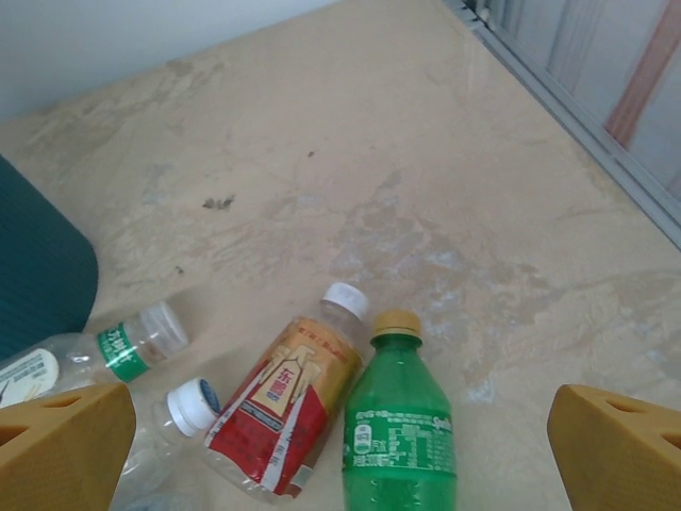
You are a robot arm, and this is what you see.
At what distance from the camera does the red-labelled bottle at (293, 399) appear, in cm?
Roughly 23.2 cm.

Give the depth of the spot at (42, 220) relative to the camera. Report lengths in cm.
Approximately 32.4 cm.

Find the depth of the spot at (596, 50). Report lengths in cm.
About 39.6 cm from the camera.

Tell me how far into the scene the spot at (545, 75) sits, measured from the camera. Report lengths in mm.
Approximately 473 mm.

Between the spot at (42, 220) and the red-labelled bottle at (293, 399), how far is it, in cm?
My estimate is 24.9 cm.

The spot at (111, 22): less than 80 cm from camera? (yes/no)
Yes

